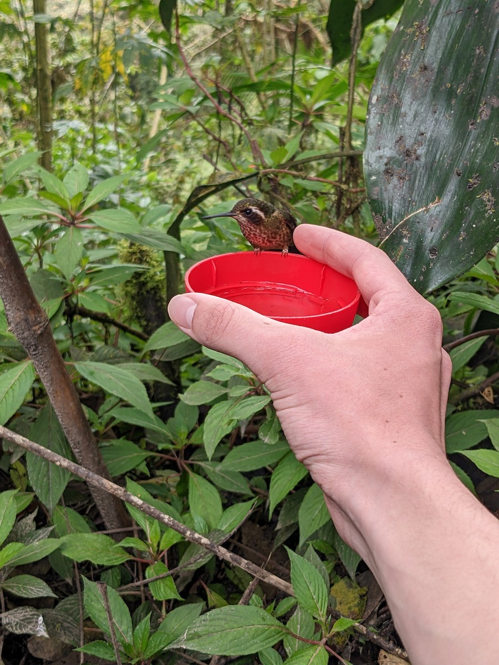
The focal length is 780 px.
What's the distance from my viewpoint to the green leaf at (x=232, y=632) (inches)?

It's 29.5 inches away.

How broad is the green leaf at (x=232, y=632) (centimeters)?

It measures about 4.8 centimeters.

